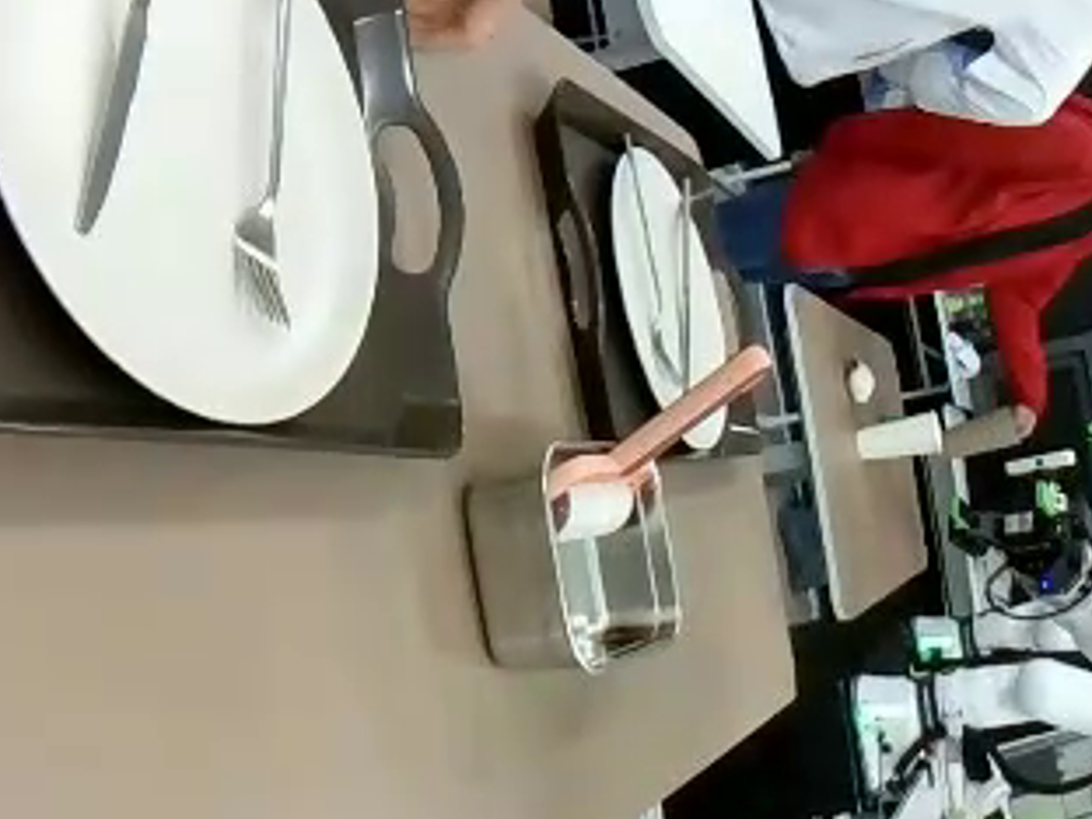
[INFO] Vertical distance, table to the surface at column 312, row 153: 21 mm.
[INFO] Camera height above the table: 322 mm.
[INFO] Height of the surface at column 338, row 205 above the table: 23 mm.
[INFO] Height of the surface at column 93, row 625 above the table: 0 mm.
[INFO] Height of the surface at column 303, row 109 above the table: 20 mm.
